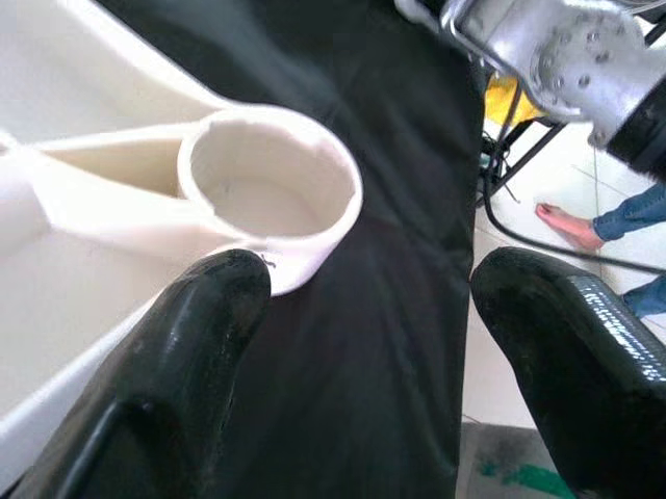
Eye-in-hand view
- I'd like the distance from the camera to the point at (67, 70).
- 148 millimeters.
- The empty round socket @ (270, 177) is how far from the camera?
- 167 millimeters.
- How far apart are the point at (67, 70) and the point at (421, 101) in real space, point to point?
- 168 millimeters.
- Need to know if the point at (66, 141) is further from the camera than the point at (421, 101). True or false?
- False.
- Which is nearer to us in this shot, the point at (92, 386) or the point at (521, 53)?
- The point at (92, 386).
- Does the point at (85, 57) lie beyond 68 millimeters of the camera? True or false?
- True.
